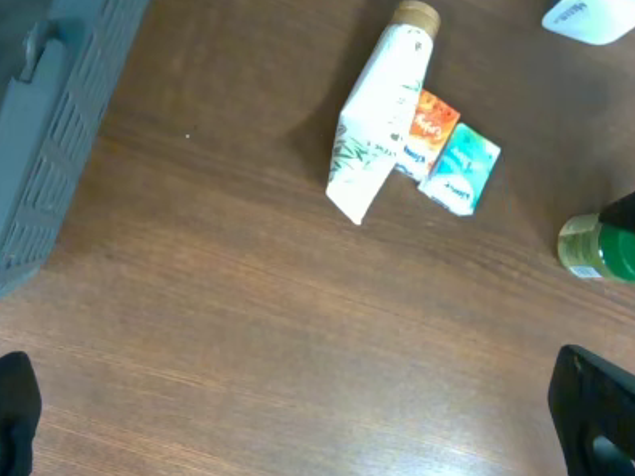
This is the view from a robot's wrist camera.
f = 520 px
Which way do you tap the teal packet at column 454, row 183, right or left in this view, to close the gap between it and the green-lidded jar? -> Right
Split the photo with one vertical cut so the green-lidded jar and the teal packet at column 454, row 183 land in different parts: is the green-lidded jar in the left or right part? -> Right
